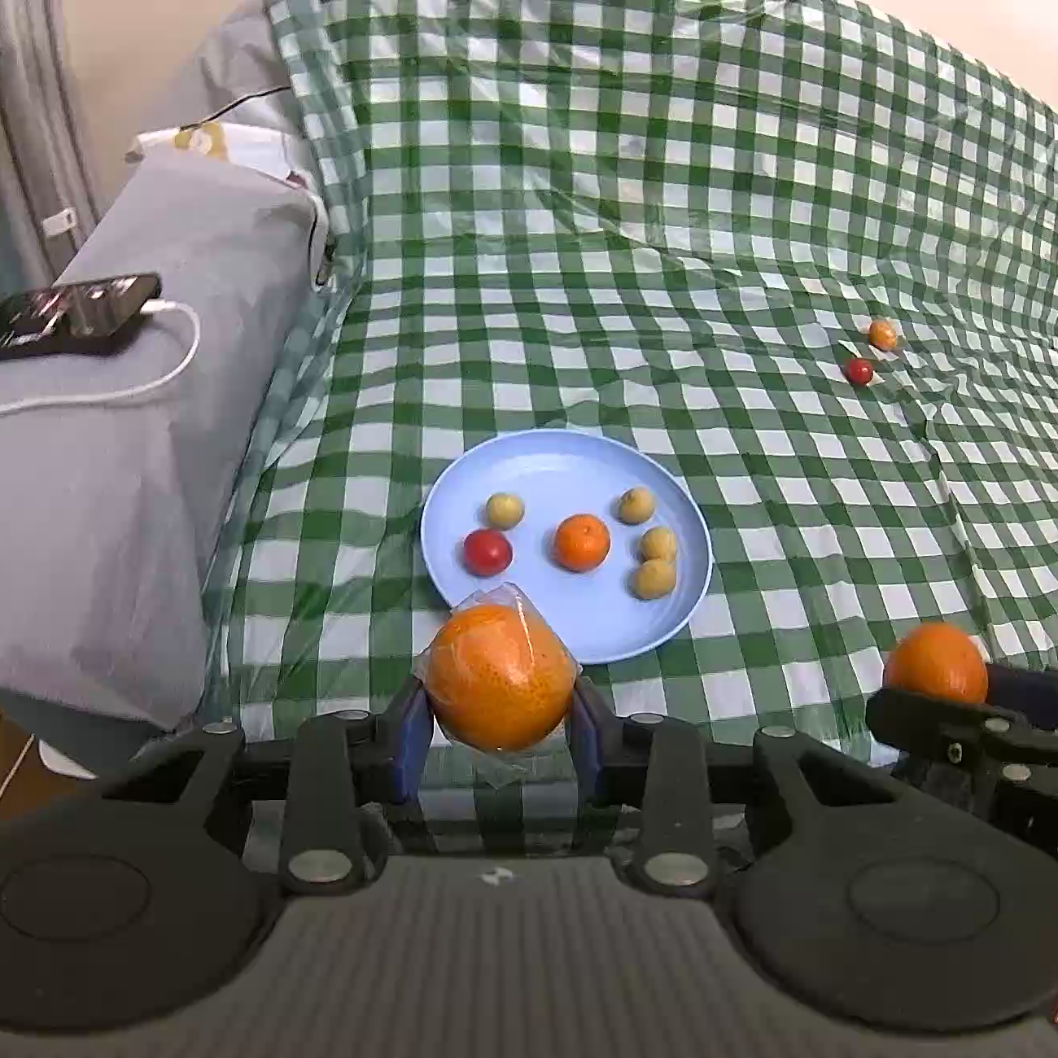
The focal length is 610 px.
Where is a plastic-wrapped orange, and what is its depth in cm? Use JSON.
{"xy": [498, 677], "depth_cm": 12.7}
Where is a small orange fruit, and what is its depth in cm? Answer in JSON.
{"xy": [936, 659], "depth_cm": 14.1}
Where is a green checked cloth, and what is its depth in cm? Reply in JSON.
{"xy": [638, 222], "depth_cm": 64.3}
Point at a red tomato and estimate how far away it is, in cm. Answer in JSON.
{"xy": [488, 553], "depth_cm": 38.2}
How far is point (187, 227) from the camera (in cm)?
39.1
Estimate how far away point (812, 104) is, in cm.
53.8
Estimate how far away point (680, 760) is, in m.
0.084
